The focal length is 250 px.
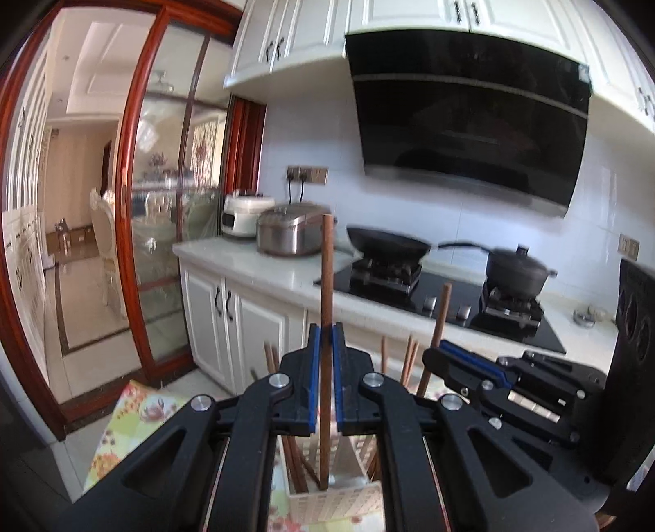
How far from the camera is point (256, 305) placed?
33.36 inches

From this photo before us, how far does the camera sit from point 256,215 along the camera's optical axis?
1171mm

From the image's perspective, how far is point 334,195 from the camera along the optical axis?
1.238m

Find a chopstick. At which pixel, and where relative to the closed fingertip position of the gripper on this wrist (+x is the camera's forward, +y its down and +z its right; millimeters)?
[326,287], offset (15, -25, 0)

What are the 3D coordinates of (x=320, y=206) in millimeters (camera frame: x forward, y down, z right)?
(1094, -278, -26)

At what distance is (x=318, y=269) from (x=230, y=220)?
57.6cm

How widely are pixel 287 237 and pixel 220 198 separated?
28.29 inches

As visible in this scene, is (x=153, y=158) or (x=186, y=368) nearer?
(x=153, y=158)

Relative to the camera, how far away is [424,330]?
552 millimetres

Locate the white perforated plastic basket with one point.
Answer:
[336,501]

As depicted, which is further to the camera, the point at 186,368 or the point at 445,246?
the point at 186,368

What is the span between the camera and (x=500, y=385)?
0.330 feet

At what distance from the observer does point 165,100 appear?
87.4 centimetres

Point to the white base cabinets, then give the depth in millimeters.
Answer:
[229,323], 960 millimeters

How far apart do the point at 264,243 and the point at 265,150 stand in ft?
2.405

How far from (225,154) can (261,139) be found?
0.798ft

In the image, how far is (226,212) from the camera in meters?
1.187

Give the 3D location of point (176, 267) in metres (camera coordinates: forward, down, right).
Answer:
(1.261, -0.014, -0.854)

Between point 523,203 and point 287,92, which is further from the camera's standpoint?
point 287,92

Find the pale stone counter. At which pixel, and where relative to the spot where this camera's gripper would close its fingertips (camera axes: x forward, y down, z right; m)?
(262,262), offset (0.813, -0.061, -0.243)

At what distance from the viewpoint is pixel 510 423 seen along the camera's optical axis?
0.073 metres
